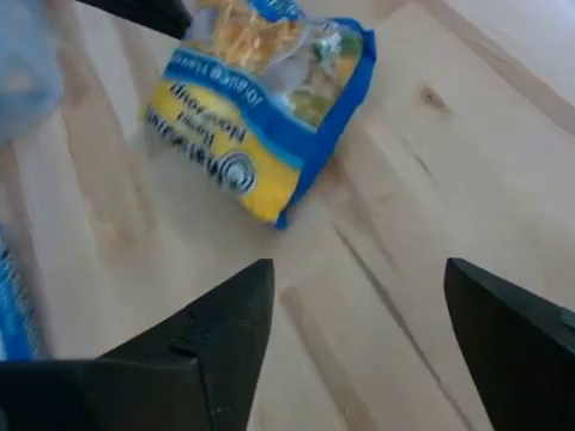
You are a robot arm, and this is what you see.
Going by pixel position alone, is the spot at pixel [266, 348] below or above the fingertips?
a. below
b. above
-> a. below
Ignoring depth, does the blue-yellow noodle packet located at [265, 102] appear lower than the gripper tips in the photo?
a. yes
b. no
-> b. no
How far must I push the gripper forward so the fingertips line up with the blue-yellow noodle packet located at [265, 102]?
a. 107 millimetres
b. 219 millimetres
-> a. 107 millimetres
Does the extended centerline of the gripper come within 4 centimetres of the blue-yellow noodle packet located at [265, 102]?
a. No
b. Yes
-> a. No
